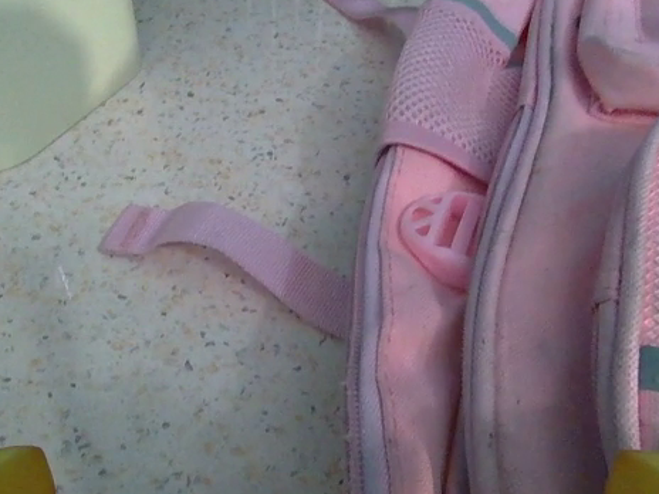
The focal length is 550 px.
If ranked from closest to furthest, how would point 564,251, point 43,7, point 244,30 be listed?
point 564,251
point 43,7
point 244,30

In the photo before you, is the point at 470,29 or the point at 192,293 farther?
the point at 470,29

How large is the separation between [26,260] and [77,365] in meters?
0.05

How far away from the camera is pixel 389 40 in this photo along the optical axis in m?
0.33

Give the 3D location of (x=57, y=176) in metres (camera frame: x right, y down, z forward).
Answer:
(-0.116, -0.030, 0.233)

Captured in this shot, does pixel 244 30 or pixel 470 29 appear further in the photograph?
pixel 244 30

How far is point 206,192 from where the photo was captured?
0.23 metres

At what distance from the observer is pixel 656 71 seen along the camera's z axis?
0.17m

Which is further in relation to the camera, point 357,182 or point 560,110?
point 357,182

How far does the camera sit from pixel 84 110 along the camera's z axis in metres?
0.26

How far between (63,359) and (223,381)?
5.3 cm

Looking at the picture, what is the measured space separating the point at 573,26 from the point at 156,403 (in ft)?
0.69

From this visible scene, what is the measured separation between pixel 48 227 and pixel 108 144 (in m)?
0.05

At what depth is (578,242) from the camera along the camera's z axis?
0.15 m

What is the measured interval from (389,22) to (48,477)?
0.32 m

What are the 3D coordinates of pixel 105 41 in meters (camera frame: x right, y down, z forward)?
(-0.106, -0.097, 0.263)

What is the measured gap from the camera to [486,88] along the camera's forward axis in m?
0.22

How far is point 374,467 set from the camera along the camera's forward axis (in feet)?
0.38

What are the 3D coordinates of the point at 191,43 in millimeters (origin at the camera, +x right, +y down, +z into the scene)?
(-78, -114, 314)

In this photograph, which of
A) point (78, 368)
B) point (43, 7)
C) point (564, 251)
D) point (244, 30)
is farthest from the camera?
point (244, 30)

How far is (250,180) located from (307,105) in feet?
0.20

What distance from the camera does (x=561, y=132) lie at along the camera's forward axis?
17.8 centimetres

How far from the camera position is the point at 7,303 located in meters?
0.19
